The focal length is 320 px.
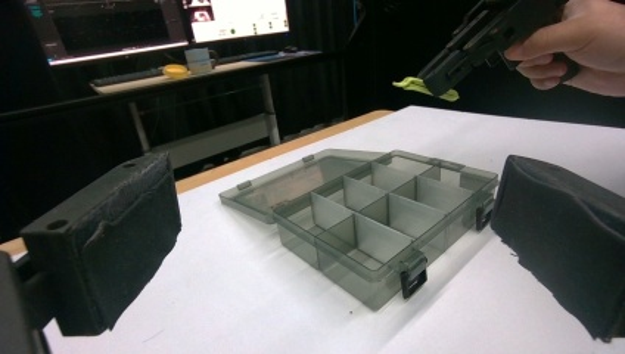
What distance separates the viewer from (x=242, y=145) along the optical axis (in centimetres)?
157.1

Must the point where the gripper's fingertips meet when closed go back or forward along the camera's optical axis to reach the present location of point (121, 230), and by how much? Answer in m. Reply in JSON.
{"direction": "back", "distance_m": 0.043}

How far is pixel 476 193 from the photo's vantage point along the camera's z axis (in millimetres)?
292

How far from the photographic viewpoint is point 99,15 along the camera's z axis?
130.4 centimetres

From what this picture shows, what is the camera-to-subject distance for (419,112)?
0.734 meters

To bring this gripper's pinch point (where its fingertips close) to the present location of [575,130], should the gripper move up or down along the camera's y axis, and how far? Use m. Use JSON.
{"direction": "up", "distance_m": 0.084}

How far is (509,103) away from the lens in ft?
2.789

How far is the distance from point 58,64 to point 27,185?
0.544 meters

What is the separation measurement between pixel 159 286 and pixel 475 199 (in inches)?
11.74

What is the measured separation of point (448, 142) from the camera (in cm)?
53.8

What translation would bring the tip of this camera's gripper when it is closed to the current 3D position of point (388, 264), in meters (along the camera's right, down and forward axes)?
(0.044, 0.055, 0.112)

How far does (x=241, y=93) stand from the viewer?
6.709ft

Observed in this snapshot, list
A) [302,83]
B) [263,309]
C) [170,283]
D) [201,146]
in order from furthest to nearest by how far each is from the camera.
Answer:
1. [302,83]
2. [201,146]
3. [170,283]
4. [263,309]

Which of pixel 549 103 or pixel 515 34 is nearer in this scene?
pixel 515 34

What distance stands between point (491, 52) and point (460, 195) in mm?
131

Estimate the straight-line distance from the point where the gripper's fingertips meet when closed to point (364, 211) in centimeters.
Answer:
19.4

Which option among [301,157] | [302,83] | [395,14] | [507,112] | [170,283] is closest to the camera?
[170,283]

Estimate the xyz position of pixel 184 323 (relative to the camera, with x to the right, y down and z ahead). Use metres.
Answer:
(-0.097, 0.114, 0.245)

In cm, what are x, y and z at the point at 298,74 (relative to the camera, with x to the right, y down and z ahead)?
(-8.6, -69.6, 218.0)

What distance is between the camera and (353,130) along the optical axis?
65.3cm

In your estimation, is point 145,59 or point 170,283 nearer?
point 170,283

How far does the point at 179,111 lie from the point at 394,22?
4.334 feet

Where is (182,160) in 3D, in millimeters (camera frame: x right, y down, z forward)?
(-572, -72, 1413)

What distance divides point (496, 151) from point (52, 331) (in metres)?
0.562

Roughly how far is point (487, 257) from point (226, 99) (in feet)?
6.379

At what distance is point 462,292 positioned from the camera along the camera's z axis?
243mm

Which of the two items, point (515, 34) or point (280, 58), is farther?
point (280, 58)
